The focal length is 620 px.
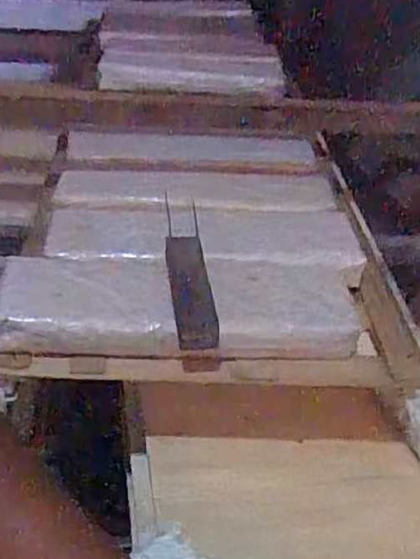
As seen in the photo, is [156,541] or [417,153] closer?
[156,541]

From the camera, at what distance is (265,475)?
0.581 metres

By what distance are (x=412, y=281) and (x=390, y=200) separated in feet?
0.361

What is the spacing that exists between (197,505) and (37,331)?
21.8 centimetres

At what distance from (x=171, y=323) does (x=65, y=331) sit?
0.084m

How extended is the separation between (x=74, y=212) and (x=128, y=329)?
0.191m

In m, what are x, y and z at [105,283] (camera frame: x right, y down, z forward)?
(-0.093, 0.004, 0.535)

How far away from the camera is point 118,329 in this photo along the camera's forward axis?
48.8 cm

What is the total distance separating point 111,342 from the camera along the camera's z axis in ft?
1.609

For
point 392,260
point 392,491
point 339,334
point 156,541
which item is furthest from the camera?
point 392,260

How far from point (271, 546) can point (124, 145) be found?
1.567 feet

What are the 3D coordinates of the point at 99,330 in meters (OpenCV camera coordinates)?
(-0.089, 0.041, 0.485)

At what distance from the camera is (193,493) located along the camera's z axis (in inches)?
21.93

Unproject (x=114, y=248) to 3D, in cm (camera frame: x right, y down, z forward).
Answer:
(-9.1, -2.9, 58.2)

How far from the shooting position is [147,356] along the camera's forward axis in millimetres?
503

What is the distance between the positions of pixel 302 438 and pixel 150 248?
0.805 feet

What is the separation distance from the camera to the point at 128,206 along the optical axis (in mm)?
649

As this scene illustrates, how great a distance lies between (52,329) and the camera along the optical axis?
0.479m

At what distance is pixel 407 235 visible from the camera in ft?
2.527

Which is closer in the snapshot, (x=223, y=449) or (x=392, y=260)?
(x=223, y=449)

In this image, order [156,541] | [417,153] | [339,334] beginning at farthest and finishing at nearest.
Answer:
[417,153] > [339,334] > [156,541]

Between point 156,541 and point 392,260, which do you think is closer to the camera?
point 156,541

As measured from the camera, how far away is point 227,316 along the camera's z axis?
1.694ft
